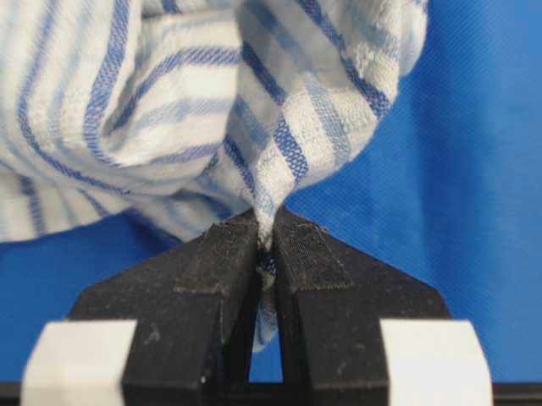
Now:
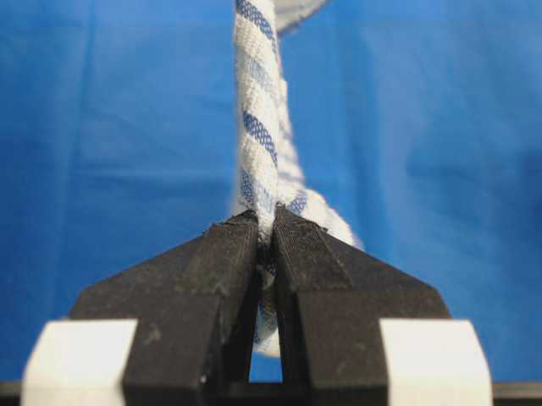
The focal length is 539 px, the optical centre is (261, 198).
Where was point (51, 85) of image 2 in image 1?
out of view
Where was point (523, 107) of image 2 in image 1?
out of view
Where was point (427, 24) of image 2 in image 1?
out of view
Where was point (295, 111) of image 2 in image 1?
out of view
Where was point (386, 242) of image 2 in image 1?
[479, 40]
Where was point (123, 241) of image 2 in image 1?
out of view
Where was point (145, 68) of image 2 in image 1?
out of view
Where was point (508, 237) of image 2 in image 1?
out of view
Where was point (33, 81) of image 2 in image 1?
out of view
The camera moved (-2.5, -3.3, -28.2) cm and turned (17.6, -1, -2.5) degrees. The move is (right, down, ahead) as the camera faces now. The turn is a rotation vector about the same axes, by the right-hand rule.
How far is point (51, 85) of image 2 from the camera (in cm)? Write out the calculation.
Match in image 1: out of view, so can't triangulate
Depth by eye ≈ 57.3 cm
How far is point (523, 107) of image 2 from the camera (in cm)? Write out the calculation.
Match in image 1: out of view, so can't triangulate
Depth by eye ≈ 56.2 cm
